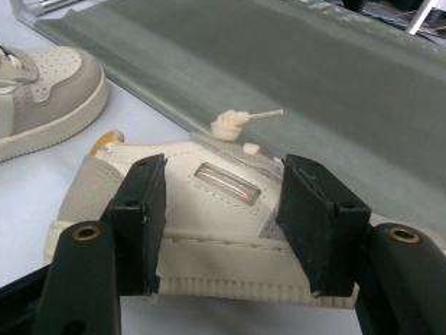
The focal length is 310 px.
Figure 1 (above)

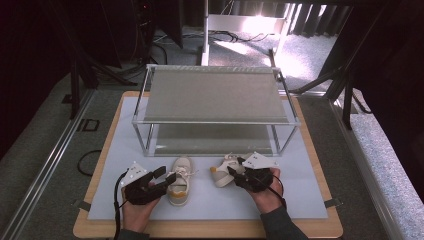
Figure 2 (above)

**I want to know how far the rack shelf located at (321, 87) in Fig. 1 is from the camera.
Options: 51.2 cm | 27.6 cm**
27.6 cm

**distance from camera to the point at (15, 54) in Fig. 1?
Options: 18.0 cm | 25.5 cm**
18.0 cm

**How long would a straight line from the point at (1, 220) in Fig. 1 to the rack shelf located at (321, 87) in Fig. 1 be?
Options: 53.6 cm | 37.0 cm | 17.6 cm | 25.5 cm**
25.5 cm

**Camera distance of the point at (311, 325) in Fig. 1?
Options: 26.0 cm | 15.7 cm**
15.7 cm

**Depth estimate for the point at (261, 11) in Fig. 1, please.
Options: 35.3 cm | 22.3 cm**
35.3 cm

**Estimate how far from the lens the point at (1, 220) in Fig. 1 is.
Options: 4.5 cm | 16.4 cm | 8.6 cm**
16.4 cm

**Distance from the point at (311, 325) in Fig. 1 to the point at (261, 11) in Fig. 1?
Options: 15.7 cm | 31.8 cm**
31.8 cm

